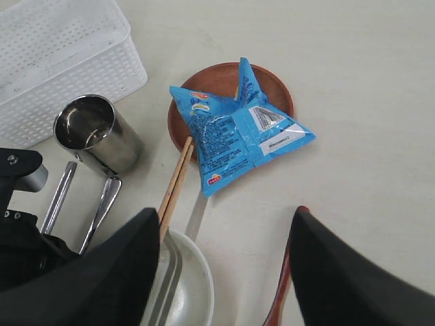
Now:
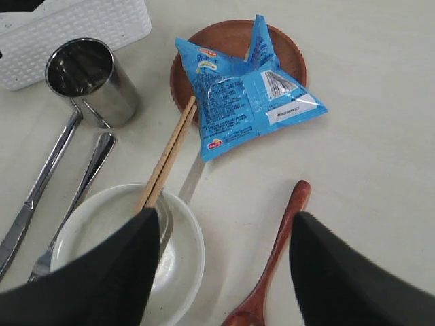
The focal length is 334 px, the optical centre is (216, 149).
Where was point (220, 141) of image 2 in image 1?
[219, 176]
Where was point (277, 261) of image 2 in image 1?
[286, 287]
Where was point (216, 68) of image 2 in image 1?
[208, 109]
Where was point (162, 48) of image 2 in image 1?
[159, 96]
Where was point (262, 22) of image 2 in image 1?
[246, 64]
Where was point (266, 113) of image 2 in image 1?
[259, 145]
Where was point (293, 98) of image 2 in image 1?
[282, 129]
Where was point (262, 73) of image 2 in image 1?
[250, 109]
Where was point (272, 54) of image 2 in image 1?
[258, 91]
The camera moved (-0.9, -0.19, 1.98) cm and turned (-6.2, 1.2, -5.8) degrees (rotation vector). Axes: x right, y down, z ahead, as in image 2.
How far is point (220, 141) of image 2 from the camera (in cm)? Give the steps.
Same point in image 1: (219, 176)
Lens distortion: small
Without the rotation = (219, 176) rotated by (6.2, -1.2, 5.8) degrees = (211, 140)
Disparity in x = 211 - 220 = -9 px, too small to triangulate
Depth ≈ 32.5 cm
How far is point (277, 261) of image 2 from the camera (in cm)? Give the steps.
Same point in image 1: (286, 287)
Lens distortion: small
Without the rotation = (286, 287) rotated by (6.2, -1.2, 5.8) degrees = (264, 252)
Disparity in x = 264 - 277 = -13 px
Pixels from centre = 264 - 216 = 48 px
Depth = (focal length · move right - pixels from centre · move ahead) / disparity = (334 · (-0.9) - 48 · 1.98) / (-13) = (-300.6 - 95.04) / (-13) = -395.64 / (-13) = 30.4 cm
